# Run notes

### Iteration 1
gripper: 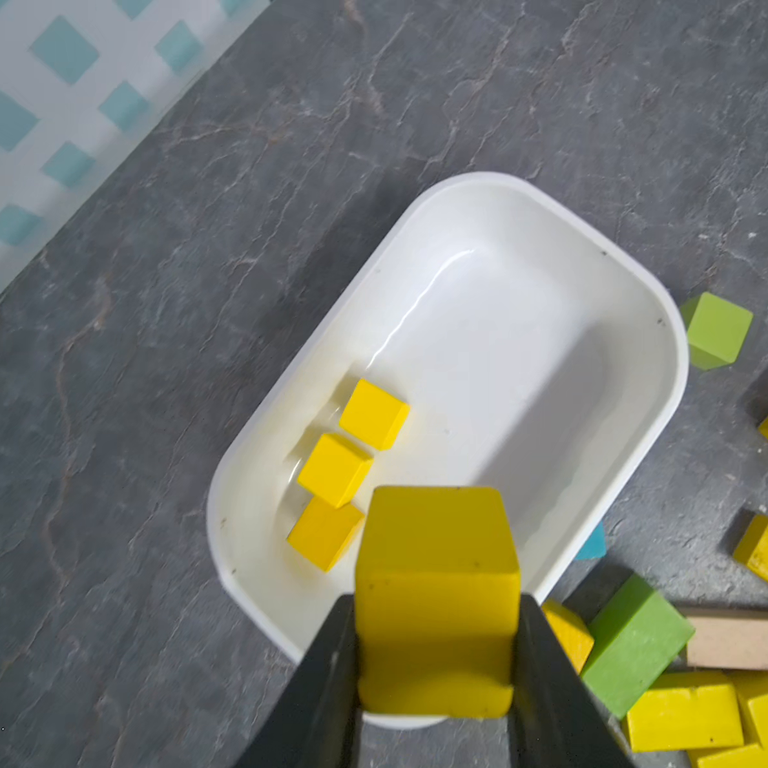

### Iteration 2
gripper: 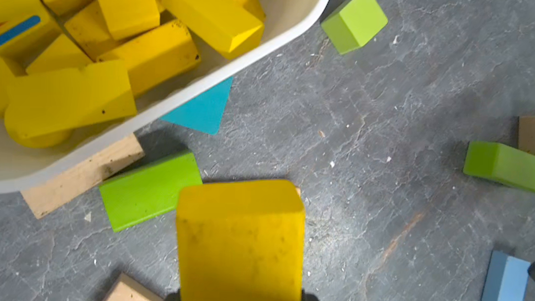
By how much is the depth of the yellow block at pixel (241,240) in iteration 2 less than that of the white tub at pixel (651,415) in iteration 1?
5.2 in
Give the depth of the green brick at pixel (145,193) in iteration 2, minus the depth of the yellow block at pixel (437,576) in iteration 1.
5.0 in
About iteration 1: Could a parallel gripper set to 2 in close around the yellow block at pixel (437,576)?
yes
